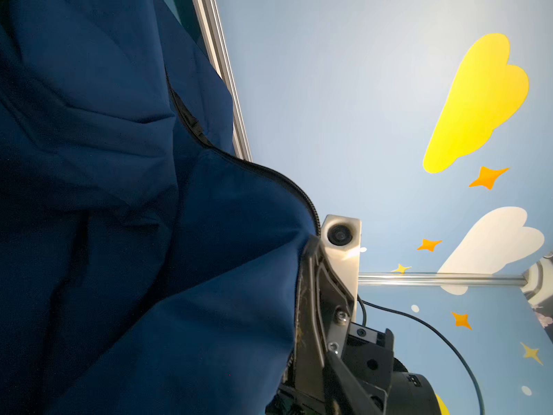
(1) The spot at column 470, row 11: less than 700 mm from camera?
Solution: yes
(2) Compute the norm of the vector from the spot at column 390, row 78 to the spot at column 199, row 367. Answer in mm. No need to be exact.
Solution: ~526 mm
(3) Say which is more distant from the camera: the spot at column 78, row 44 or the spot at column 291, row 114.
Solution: the spot at column 291, row 114
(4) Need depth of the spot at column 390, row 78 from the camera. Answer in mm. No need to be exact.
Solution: ~463 mm
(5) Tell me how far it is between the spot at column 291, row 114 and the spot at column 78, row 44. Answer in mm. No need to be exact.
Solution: ~410 mm
